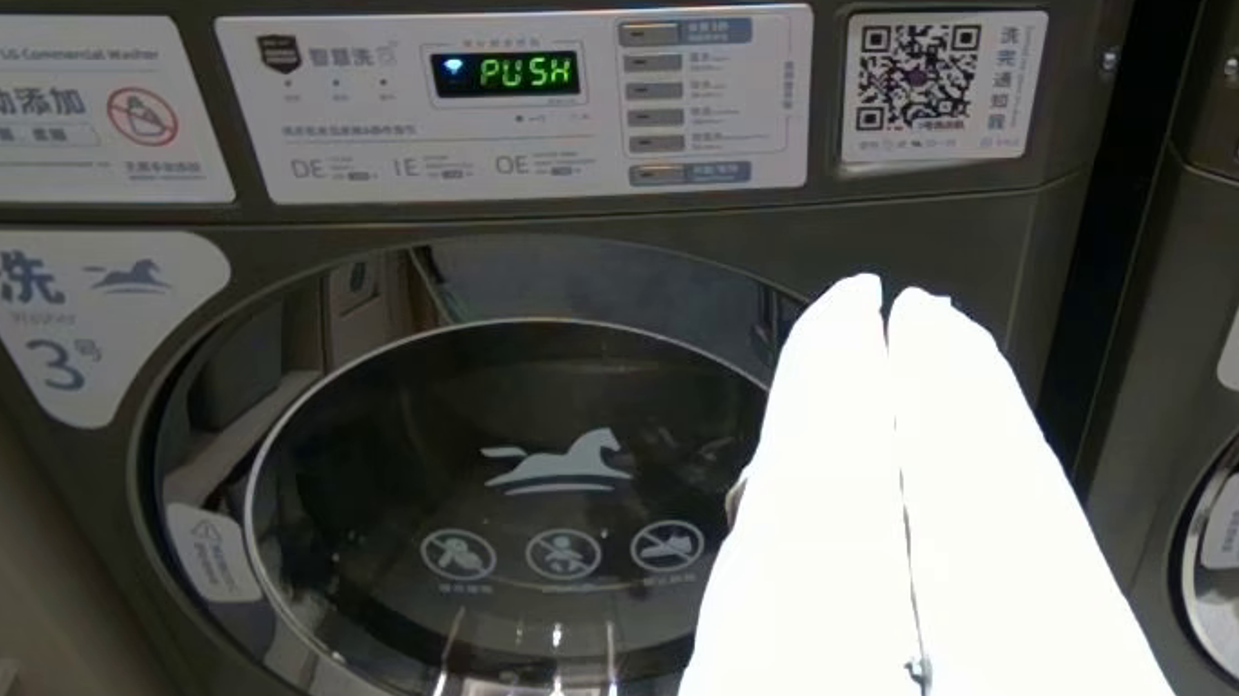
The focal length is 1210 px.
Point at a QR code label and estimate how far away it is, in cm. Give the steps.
Pixel: (940, 64)
Opposite edges: (846, 87), (1036, 87)
Size in the image = 1036 - 846 = 190 px
Physical size ≈ 10.0 cm
Distance from the camera = focal length × physical size / size in the image = 1210 × 10.0 / 190 = 63.7 cm
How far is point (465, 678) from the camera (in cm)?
95.0
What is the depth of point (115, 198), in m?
0.612
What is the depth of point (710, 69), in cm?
58.7
